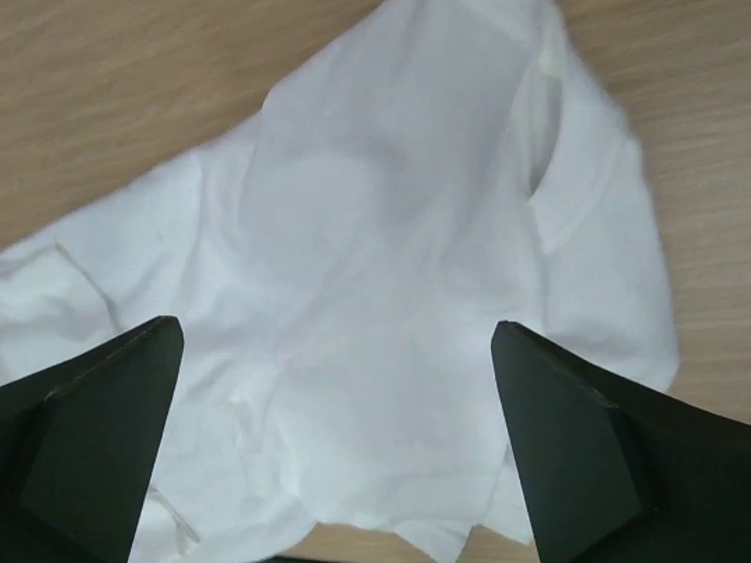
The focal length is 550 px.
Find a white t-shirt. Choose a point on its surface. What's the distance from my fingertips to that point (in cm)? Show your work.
Where the fingertips would meet: pixel (332, 330), depth ≈ 14.9 cm
White t-shirt: pixel (434, 185), depth ≈ 28.8 cm
Ahead = object depth − fingertip depth = 28.8 − 14.9 = 13.9 cm
Right of the fingertips ≈ 5.1 cm
Down from the fingertips ≈ -6.0 cm
Straight-line distance = √(ahead² + right² + down²) = √(13.9² + 5.1² + (-6.0)²) = 16.0 cm
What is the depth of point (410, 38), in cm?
29.0
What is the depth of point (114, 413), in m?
0.107
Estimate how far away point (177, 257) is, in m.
0.382
